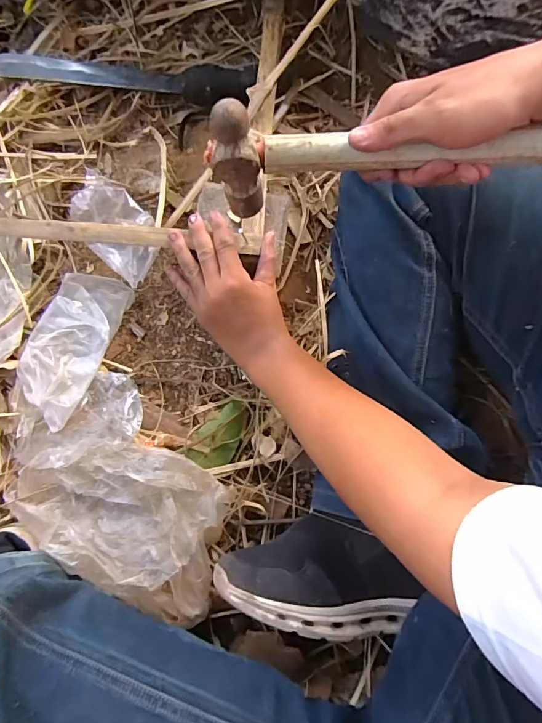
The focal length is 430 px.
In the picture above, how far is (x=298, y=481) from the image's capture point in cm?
48.2

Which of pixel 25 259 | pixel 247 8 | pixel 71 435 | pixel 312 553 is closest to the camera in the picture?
pixel 312 553

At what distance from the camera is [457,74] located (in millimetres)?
272

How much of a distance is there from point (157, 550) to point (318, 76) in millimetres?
594

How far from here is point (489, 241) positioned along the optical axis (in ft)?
1.256

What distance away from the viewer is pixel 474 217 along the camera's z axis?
37.7 centimetres

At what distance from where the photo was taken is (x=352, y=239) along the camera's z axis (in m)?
0.446

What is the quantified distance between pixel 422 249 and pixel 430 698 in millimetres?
345

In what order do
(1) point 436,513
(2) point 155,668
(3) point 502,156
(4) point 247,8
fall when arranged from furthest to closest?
(4) point 247,8
(2) point 155,668
(3) point 502,156
(1) point 436,513

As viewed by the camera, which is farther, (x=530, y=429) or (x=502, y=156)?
(x=530, y=429)

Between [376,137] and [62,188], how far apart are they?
387 mm

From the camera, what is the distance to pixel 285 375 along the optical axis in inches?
14.71

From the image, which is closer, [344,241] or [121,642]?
[121,642]

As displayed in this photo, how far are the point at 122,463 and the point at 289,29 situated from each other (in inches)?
22.98

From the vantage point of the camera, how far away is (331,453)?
303mm

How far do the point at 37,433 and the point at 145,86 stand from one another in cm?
43.3

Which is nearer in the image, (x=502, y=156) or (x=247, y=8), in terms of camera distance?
(x=502, y=156)

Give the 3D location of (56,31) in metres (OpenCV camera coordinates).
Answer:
(-0.300, -0.461, 0.547)

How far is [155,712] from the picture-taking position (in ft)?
1.052

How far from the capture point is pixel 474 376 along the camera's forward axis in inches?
19.33

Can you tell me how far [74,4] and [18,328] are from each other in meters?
0.495

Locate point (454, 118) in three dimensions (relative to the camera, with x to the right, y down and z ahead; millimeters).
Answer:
(113, -151, 265)

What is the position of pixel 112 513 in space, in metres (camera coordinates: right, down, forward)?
(-0.161, 0.152, 0.428)
